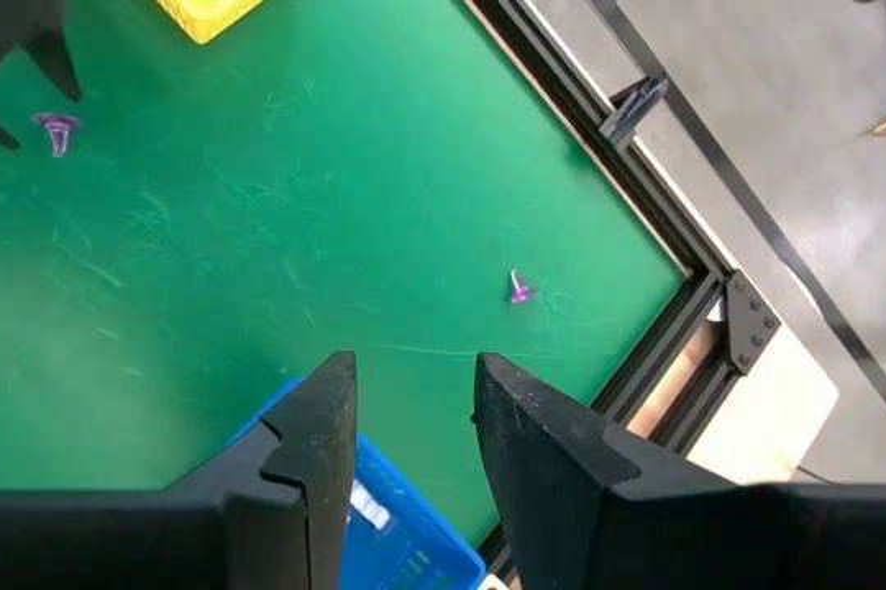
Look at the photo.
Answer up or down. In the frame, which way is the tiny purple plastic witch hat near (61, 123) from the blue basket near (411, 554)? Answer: up
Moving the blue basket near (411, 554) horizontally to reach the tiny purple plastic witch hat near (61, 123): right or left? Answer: left
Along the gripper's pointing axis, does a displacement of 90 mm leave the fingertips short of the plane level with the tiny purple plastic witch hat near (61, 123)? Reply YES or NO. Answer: YES
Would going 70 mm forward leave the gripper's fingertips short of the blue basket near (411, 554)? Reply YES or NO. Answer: YES
